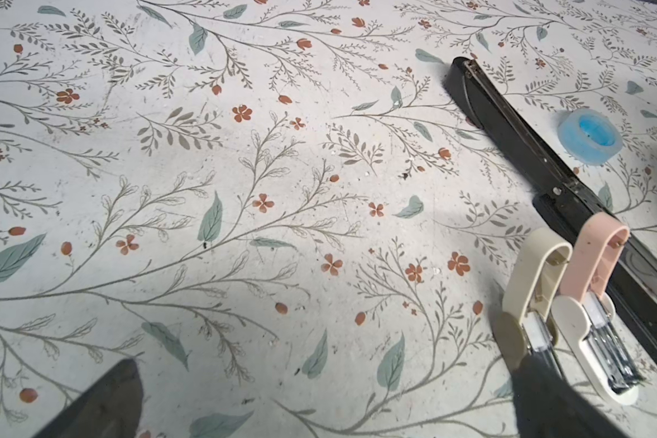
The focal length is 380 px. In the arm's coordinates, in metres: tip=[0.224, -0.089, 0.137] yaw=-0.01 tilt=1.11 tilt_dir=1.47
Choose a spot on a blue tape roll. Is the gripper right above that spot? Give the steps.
Blue tape roll: at (588, 134)
Spot straight below the gripper: (278, 425)
Offset right in the picture ≈ 0.291 m
Offset up in the picture ≈ 0.227 m
Picture right, in the arm's axes = (cos(yaw), sin(yaw)) = (cos(-0.01), sin(-0.01)) = (1.000, -0.010)
Picture up, in the arm's axes = (-sin(yaw), cos(yaw)) = (0.010, 1.000)
Move = offset right × picture right + offset up × picture up = 0.291 × (1.000, -0.010) + 0.227 × (0.010, 1.000) = (0.293, 0.224) m
New position = tip + move = (0.224, -0.089) + (0.293, 0.224) = (0.517, 0.135) m
Distance to move = √(0.293² + 0.224²) = 0.369 m
Lined up (within 0.02 m)? 0.369 ≥ 0.02, so no
